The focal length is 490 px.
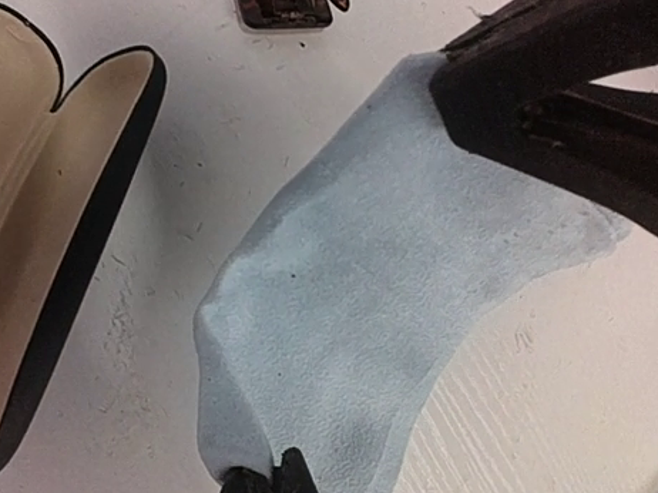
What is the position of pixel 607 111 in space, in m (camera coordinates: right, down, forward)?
(0.047, -0.021, 0.070)

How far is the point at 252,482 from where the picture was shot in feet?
0.26

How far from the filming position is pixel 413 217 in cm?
10.5

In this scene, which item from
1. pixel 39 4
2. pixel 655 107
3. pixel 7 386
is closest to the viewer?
pixel 655 107

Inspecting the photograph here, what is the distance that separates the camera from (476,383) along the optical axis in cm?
20.2

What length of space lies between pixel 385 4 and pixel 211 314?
0.705 ft

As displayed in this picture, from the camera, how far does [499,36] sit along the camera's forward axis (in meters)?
0.07

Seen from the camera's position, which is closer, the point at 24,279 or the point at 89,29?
the point at 24,279

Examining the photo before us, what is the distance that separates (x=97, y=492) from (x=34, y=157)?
13.0 cm

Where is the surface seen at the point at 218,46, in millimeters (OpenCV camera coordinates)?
(-50, -93, 208)

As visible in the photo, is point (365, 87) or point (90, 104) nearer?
point (90, 104)

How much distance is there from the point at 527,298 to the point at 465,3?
0.579 ft

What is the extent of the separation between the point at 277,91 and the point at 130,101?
8.3 cm

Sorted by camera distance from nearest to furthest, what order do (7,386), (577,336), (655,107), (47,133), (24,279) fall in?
(655,107), (7,386), (24,279), (47,133), (577,336)

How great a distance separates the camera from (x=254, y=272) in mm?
100

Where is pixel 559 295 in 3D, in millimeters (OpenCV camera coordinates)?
(116, 25, 227)

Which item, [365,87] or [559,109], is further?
[365,87]

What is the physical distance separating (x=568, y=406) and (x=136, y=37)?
0.27 meters

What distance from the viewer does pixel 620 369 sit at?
229mm

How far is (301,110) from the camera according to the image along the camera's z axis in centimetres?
21.1

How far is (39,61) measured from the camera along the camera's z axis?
0.16 metres

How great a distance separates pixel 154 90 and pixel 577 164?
127mm

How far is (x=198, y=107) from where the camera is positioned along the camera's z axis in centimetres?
19.7
